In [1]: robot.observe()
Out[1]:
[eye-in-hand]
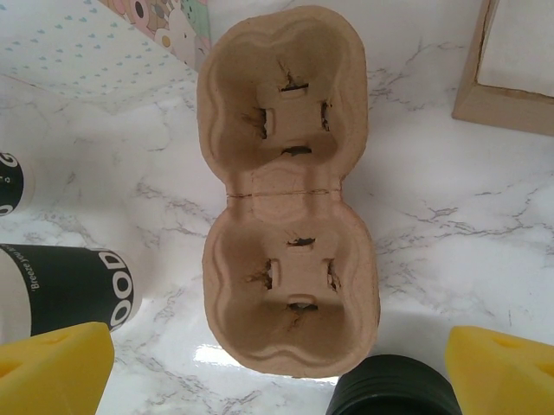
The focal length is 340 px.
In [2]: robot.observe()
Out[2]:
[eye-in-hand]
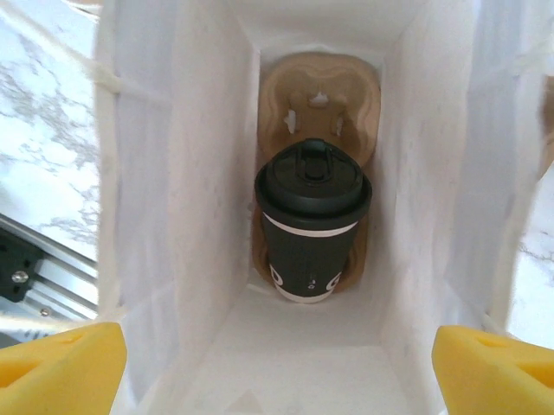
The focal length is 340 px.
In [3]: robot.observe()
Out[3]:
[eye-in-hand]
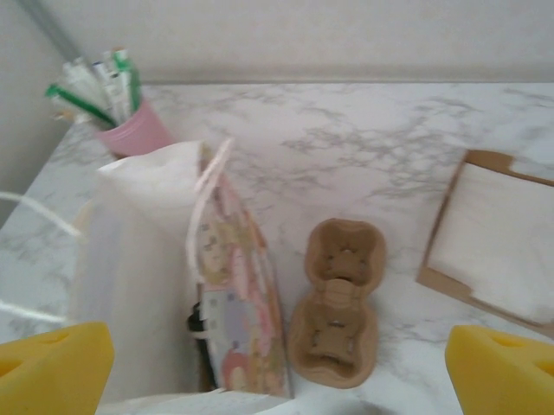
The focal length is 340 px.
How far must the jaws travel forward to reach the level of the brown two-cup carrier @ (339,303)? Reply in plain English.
Looking down the gripper's axis, the fingertips are behind the brown two-cup carrier @ (339,303) by 0.271 metres.

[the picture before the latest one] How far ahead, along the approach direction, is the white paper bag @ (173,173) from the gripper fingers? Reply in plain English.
Ignoring sideways offset, the white paper bag @ (173,173) is ahead of the fingertips along the tool axis by 0.078 metres.

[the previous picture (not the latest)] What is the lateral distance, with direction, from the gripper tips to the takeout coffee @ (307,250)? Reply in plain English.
The horizontal offset in the image from the tool tip to the takeout coffee @ (307,250) is 0.020 metres right.

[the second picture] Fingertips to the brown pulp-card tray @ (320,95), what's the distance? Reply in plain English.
The distance separating the brown pulp-card tray @ (320,95) from the fingertips is 0.272 metres.

